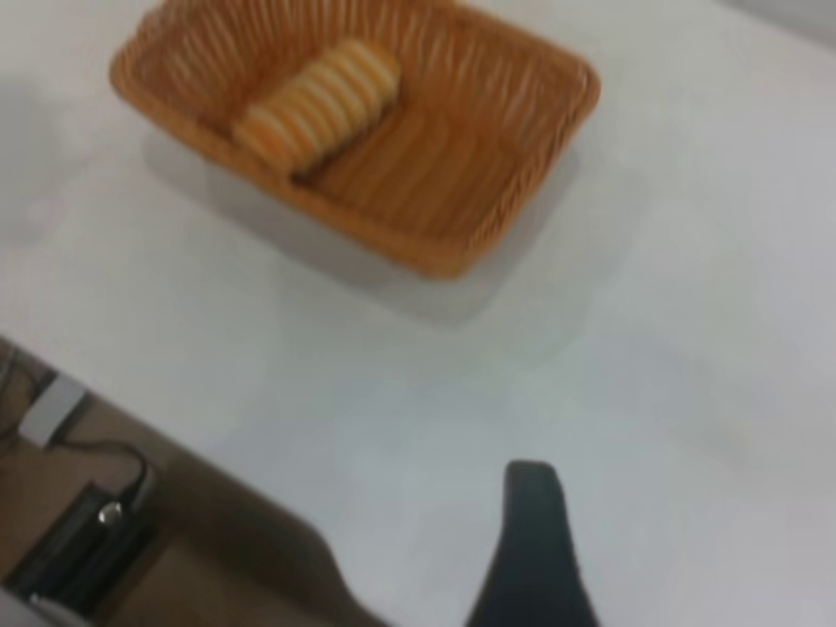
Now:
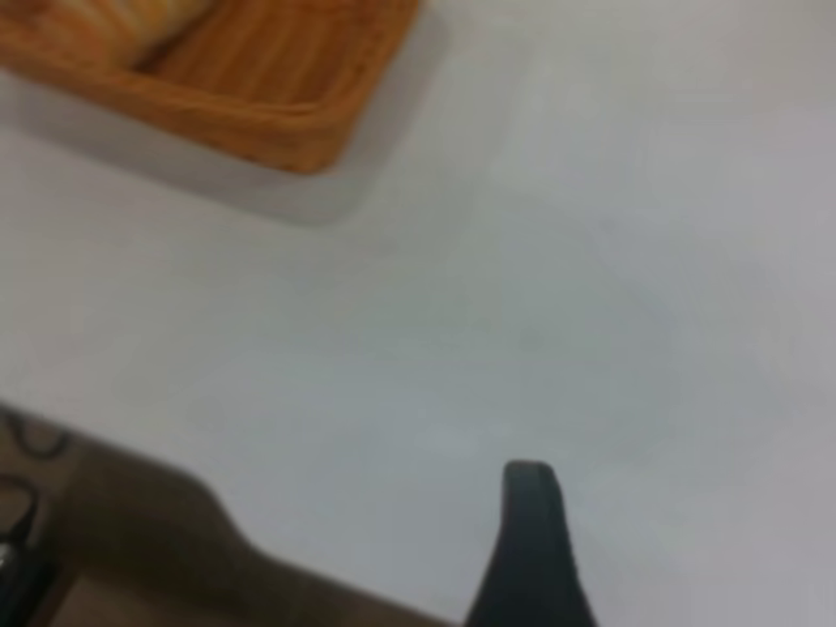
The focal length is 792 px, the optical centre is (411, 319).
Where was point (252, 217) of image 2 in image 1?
[388, 311]
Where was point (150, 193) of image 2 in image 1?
[306, 279]
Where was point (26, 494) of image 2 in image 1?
[138, 462]
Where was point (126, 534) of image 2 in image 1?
[217, 513]
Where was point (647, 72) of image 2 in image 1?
[762, 219]
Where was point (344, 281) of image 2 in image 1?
[458, 381]
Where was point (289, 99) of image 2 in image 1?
[433, 211]
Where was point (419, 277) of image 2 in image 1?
[524, 387]
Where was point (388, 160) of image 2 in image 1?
[511, 273]
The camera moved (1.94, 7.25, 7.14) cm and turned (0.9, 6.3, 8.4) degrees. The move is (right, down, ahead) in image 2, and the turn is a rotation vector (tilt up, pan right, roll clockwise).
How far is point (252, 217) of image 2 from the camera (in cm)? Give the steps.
Match in image 1: (388, 311)
Lens distortion: small
Without the rotation = (388, 311) rotated by (-0.9, -6.3, -8.4) degrees = (301, 333)
Parallax in y = 333 - 217 = 116 px
Pixels from centre = 333 - 319 = 14 px
Depth = (focal length * move down - pixels from centre * move ahead) / parallax = (792 * 7.25 - 14 * 7.14) / 116 = (5742 - 99.96) / 116 = 5642.04 / 116 = 48.6 cm
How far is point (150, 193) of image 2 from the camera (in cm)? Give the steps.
Match in image 1: (306, 279)
Lens distortion: small
Without the rotation = (306, 279) rotated by (-0.9, -6.3, -8.4) degrees = (212, 313)
Parallax in y = 313 - 193 = 120 px
Pixels from centre = 313 - 319 = -6 px
Depth = (focal length * move down - pixels from centre * move ahead) / parallax = (792 * 7.25 - (-6) * 7.14) / 120 = (5742 - (-42.84)) / 120 = 5784.84 / 120 = 48.2 cm
